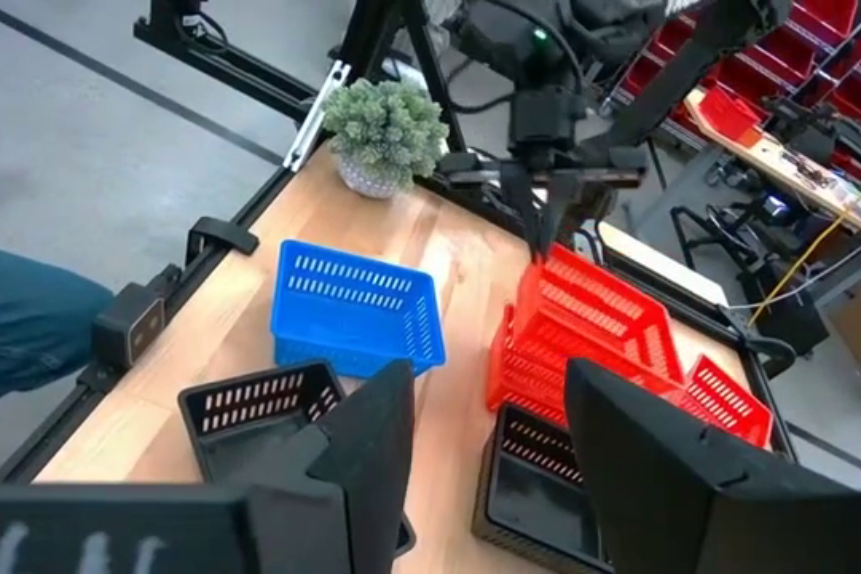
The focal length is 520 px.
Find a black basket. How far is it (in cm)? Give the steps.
Pixel: (247, 412)
Endpoints: (191, 440), (341, 390)
Apparent size = √((341 - 191)² + (440 - 390)²) = 158 px
Actual size ≈ 11.1 cm
Distance from the camera = focal length · actual size / apparent size = 520 · 11.1 / 158 = 36.5 cm
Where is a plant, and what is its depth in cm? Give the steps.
Pixel: (381, 118)
Endpoints: (363, 168), (406, 82)
Apparent size = √((406 - 363)² + (168 - 82)²) = 96 px
Actual size ≈ 11.0 cm
Distance from the camera = focal length · actual size / apparent size = 520 · 11.0 / 96 = 59.6 cm
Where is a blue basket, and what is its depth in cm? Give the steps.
Pixel: (357, 313)
Endpoints: (275, 300), (440, 327)
Apparent size = √((440 - 275)² + (327 - 300)²) = 167 px
Actual size ≈ 15.9 cm
Distance from the camera = focal length · actual size / apparent size = 520 · 15.9 / 167 = 49.5 cm
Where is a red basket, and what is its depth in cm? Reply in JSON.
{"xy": [718, 401], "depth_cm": 66.1}
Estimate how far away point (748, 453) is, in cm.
6.6
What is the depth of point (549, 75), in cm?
43.6
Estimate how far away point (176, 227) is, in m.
1.534
